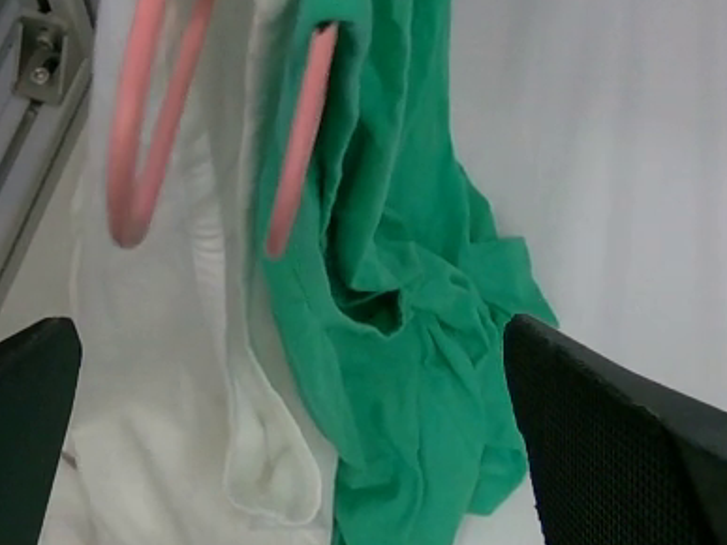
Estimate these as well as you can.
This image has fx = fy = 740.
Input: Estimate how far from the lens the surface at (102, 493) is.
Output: Approx. 14.1 in.
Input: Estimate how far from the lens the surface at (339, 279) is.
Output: Approx. 13.2 in.
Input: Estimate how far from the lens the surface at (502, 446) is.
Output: Approx. 17.2 in.
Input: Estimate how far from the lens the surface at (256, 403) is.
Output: Approx. 12.4 in.
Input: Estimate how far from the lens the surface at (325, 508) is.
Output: Approx. 15.1 in.
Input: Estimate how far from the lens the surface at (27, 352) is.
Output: Approx. 4.7 in.
